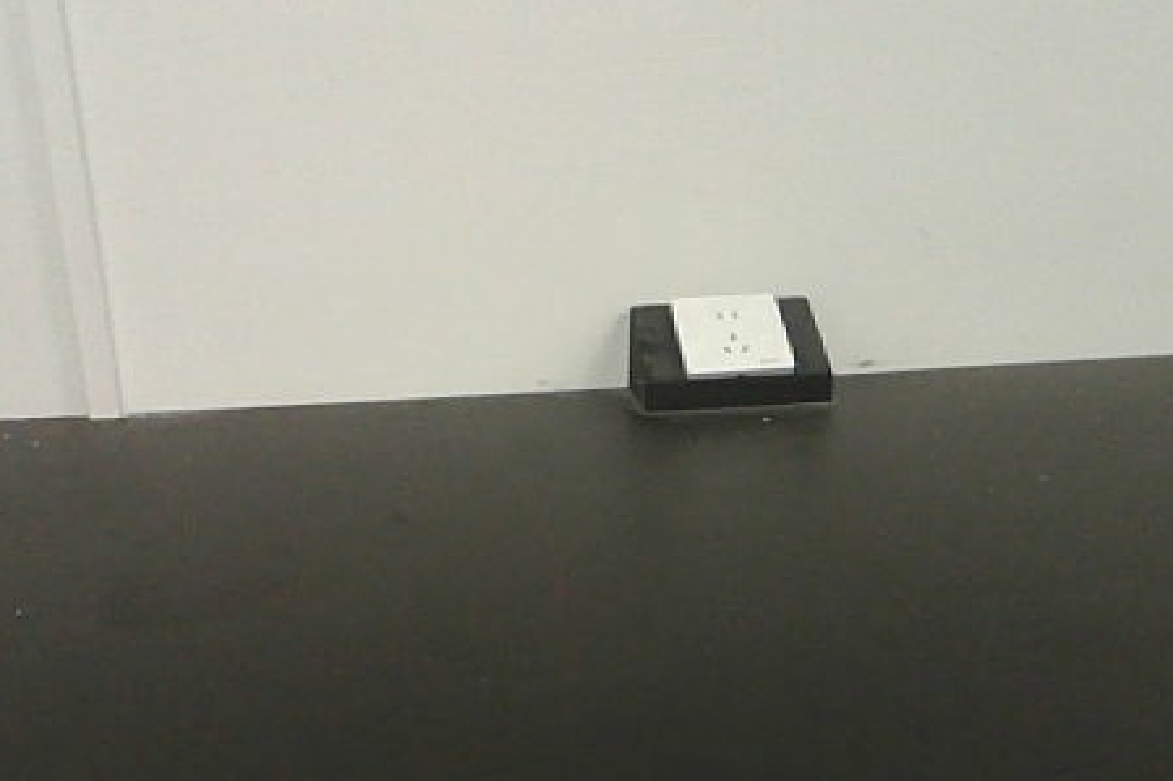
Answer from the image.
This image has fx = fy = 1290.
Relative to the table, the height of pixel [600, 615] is 0.0 centimeters.
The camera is 24.9 centimeters above the table.
